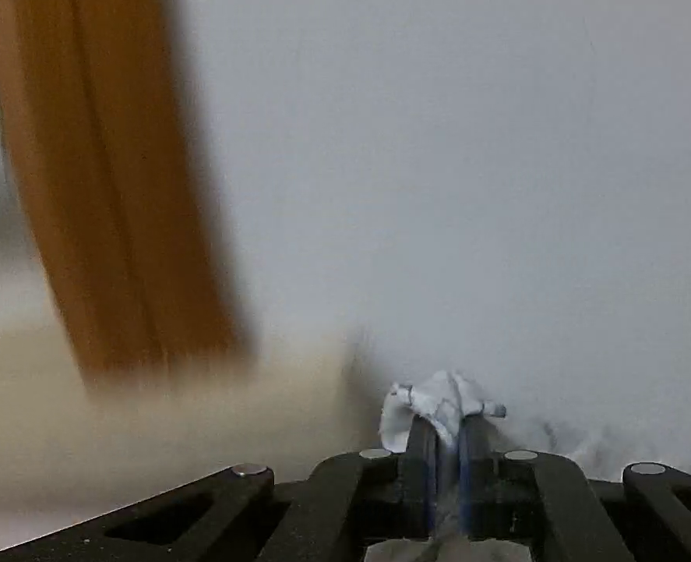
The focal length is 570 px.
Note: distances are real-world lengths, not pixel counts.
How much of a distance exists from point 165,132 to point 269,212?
47 mm

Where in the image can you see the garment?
[442, 400]

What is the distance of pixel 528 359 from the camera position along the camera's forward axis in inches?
8.93

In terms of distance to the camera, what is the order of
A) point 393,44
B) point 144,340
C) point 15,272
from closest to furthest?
point 393,44
point 144,340
point 15,272

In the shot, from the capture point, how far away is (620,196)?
0.662 feet

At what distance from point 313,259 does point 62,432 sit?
0.12 m

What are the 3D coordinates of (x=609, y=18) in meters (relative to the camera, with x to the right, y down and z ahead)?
(0.090, -0.095, 0.178)

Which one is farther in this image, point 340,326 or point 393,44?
point 340,326

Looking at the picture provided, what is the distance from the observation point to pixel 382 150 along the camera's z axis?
0.655 ft

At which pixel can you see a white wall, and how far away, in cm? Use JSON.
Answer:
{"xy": [551, 79], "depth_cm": 18.8}

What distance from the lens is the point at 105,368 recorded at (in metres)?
0.22

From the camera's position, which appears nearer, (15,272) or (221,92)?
(221,92)

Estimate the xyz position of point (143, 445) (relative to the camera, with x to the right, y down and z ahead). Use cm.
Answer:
(-7.7, 6.0, 20.5)

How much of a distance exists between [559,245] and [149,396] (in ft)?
0.53

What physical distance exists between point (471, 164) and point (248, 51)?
0.09 m

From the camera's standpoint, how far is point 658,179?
199mm

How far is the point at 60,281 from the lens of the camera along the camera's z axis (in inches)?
8.31

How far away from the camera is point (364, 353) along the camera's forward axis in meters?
0.23

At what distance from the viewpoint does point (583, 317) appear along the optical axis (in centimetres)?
22.0
